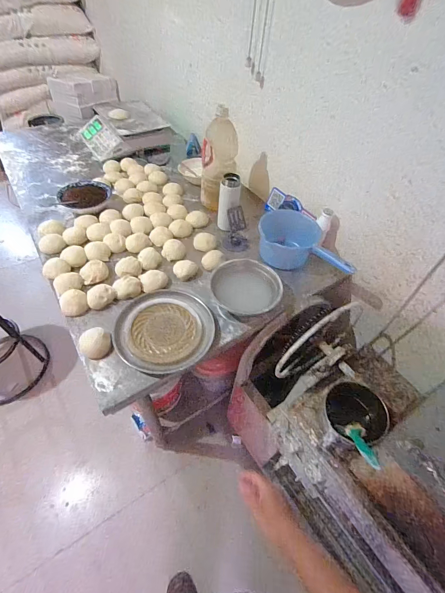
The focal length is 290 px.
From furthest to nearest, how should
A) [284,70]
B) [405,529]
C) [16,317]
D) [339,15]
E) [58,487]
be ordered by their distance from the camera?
[16,317] > [58,487] > [284,70] > [339,15] > [405,529]

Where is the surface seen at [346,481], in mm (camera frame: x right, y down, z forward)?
(285, 427, 666)

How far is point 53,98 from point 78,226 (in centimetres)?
156.0

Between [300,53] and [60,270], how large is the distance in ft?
2.92

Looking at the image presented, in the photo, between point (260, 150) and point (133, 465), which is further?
point (133, 465)

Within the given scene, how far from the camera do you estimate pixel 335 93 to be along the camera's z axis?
2.475ft

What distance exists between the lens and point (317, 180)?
0.91 meters

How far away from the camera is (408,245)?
74.4cm

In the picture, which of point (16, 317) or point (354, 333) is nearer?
point (354, 333)

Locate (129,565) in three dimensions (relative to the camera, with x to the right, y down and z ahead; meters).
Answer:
(-0.331, 0.963, 1.034)

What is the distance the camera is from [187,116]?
1.41m

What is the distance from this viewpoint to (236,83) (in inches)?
39.97

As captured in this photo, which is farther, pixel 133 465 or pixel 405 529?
pixel 133 465

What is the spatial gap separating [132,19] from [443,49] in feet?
7.60

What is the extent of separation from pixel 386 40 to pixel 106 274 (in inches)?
33.63

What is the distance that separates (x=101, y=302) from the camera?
745mm

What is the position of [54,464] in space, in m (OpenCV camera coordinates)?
(-0.702, 0.702, 1.211)

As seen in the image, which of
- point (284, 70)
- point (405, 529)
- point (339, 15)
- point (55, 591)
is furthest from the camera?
point (55, 591)

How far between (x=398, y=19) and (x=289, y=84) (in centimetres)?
32.5

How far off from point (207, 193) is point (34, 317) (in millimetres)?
1881

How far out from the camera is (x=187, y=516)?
1.14m

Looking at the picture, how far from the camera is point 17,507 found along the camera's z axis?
3.691 feet

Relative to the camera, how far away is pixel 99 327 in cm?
67.4
